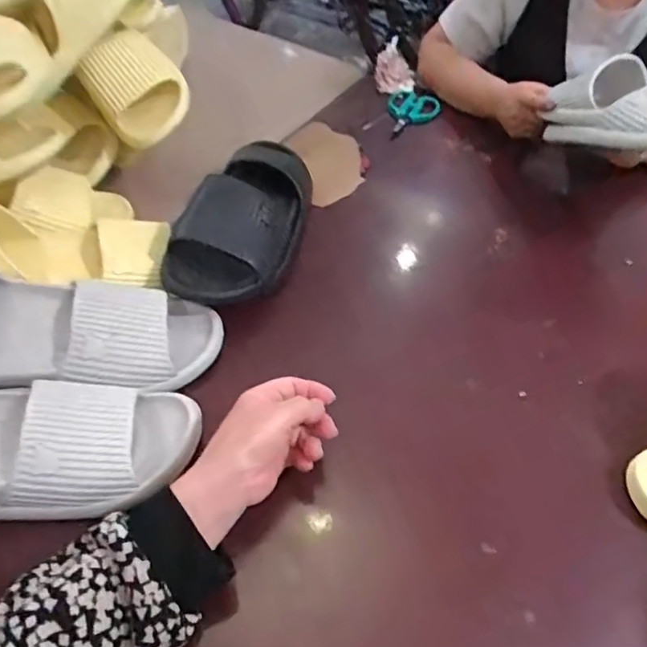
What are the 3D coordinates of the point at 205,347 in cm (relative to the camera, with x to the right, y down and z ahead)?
(-11.7, 2.4, 57.2)

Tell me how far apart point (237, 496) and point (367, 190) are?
1.869 feet

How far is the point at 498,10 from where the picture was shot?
40.31 inches

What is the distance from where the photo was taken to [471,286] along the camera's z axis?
1000 millimetres

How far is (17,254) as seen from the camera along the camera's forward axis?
2.042 feet

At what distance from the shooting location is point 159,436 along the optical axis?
0.47m

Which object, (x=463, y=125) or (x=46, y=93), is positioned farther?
(x=463, y=125)

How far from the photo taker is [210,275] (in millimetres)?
587

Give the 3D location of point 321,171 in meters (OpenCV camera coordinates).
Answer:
(-0.003, -0.222, 0.854)

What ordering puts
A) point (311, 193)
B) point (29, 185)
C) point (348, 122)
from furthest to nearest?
point (348, 122)
point (311, 193)
point (29, 185)

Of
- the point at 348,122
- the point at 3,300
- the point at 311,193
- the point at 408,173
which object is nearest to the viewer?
the point at 3,300

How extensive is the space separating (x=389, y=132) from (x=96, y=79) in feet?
1.52

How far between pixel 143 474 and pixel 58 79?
49.9 cm

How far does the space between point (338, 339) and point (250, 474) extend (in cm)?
54.9

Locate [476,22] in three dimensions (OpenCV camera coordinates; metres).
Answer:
(0.271, -0.529, 1.038)

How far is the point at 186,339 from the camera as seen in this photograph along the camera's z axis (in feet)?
1.91

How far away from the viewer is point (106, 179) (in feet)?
2.55

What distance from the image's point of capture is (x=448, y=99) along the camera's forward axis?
99.6 centimetres

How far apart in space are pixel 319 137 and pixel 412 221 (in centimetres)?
19.8

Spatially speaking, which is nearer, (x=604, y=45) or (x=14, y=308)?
(x=14, y=308)

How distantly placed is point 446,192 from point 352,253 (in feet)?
0.58

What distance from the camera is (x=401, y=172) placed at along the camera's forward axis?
34.46 inches

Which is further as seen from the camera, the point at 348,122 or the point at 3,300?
the point at 348,122
